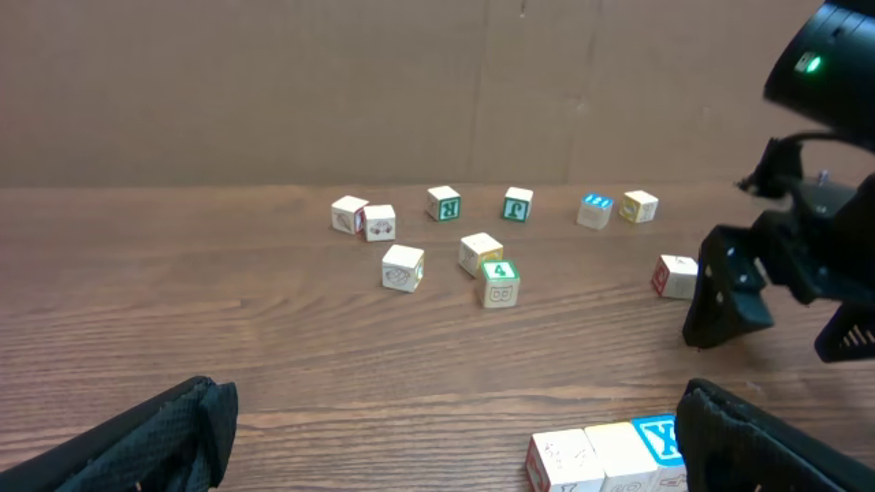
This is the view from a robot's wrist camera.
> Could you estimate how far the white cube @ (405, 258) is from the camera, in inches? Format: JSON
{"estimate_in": 15.7}
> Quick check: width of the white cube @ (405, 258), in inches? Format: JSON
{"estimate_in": 1.4}
